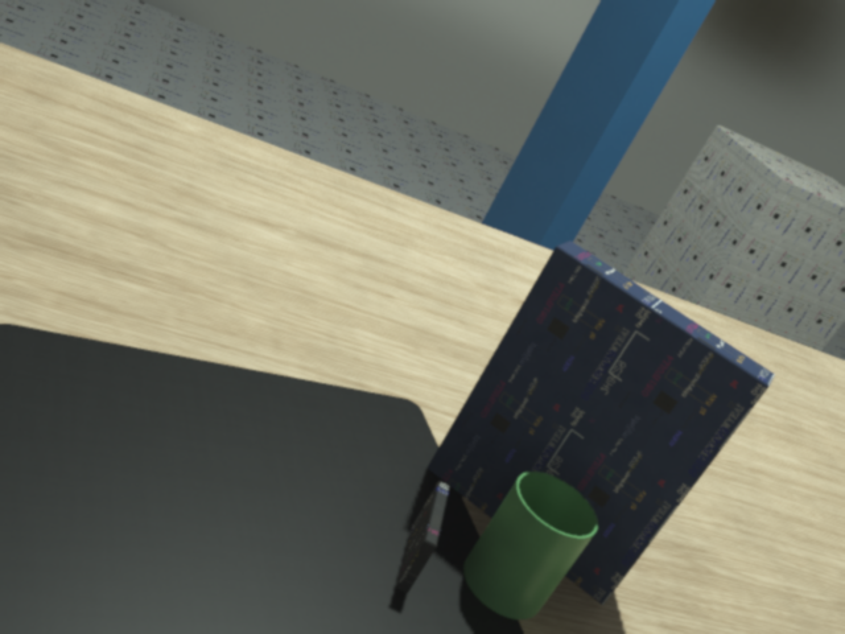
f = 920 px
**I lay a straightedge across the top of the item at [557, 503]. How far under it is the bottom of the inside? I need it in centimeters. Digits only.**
5.7

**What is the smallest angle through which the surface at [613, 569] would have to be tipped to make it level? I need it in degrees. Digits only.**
90

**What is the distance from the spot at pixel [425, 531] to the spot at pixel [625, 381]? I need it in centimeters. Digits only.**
14.1

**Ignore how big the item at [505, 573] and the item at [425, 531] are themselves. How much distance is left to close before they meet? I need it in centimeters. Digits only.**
2.8

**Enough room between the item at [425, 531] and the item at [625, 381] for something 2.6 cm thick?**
yes

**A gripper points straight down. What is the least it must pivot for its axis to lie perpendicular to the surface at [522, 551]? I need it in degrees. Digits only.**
90

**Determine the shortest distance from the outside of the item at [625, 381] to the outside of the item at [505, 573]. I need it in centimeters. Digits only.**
2.0

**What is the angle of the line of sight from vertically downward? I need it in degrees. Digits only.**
65

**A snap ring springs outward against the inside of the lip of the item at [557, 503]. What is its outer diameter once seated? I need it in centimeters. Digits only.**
4.8

